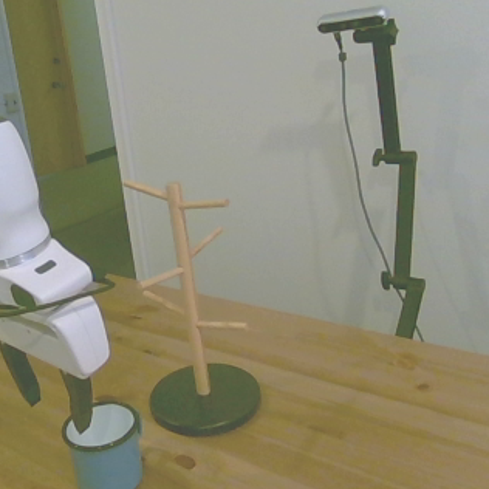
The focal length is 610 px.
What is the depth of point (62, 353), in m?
0.589
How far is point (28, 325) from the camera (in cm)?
61.4
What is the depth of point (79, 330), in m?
0.564
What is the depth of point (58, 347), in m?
0.590
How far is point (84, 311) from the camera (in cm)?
57.2
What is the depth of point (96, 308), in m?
0.581
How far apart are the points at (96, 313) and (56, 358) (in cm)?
6.7
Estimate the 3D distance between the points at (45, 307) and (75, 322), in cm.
3.3
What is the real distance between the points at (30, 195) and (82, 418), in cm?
25.1
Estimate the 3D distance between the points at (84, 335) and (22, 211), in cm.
12.9
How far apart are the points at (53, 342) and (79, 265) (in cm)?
8.1
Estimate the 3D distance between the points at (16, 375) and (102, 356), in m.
0.164
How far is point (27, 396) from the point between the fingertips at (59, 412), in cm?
4.4
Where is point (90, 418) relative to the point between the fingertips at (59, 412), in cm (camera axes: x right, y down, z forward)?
3.9, -0.4, -3.0
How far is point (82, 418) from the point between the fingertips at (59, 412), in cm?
5.3
